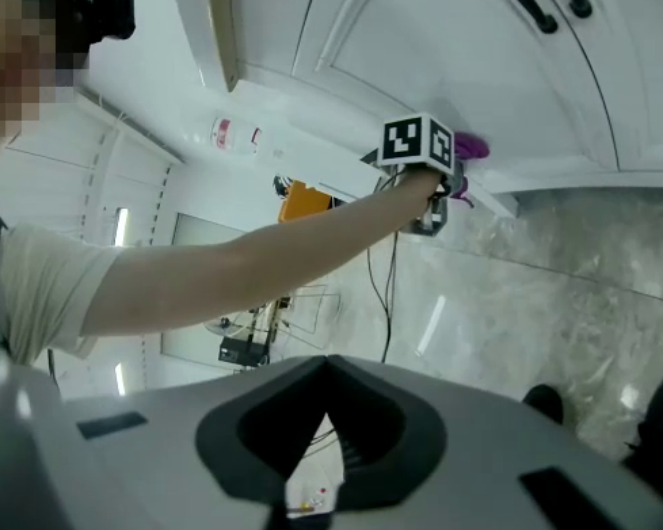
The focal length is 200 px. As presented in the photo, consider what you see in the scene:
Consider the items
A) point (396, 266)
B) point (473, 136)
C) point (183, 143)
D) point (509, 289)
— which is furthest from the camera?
point (183, 143)

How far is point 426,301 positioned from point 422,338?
0.448ft

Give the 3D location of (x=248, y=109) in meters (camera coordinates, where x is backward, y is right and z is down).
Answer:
(-1.062, -0.529, -1.007)

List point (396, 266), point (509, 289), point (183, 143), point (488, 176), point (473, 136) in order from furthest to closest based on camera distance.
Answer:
point (183, 143)
point (396, 266)
point (509, 289)
point (488, 176)
point (473, 136)

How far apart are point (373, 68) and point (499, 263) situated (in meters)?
0.576

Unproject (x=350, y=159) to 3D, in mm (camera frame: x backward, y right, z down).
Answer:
(-1279, 132, -711)

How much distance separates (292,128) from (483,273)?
50.58 inches

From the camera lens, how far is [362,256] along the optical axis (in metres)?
1.316

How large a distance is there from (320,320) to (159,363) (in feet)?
16.616

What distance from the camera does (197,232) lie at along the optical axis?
3653mm

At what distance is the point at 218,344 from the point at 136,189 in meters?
3.563

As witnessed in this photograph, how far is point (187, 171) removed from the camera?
3251 mm

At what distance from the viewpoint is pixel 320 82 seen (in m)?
0.241

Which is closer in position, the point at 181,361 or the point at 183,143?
the point at 183,143

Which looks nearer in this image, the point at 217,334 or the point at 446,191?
the point at 446,191

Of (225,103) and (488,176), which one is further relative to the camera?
(225,103)

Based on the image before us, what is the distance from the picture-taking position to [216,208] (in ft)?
11.587

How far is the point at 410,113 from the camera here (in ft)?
0.862

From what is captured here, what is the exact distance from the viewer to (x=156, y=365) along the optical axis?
386.8 centimetres

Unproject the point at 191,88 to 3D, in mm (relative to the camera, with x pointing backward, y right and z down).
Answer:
(-931, -932, -1180)

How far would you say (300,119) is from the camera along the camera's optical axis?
117.8cm

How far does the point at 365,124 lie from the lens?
32.7cm

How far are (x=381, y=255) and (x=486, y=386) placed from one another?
2.598ft
